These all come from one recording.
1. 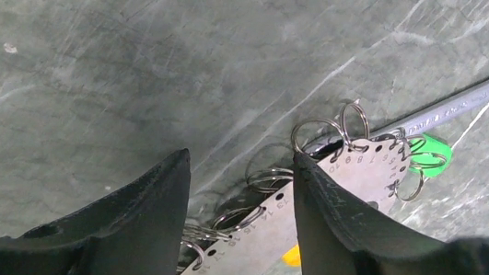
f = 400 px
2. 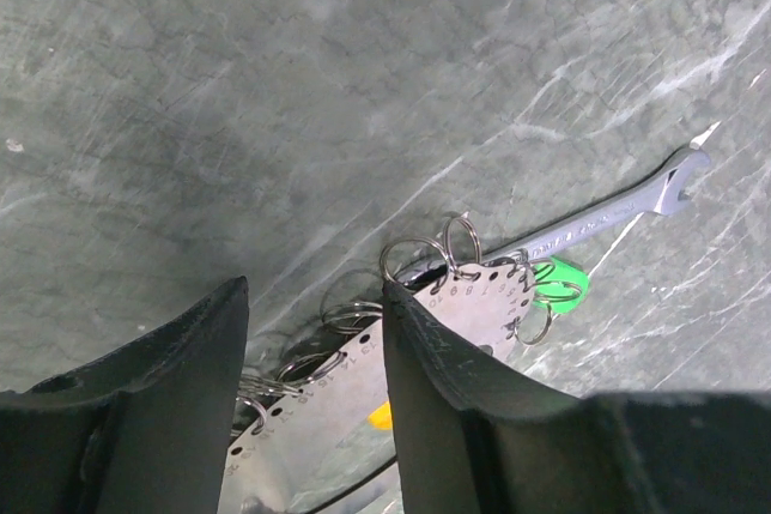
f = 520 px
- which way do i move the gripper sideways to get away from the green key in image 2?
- Left
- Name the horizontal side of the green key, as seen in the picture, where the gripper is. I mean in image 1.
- Left
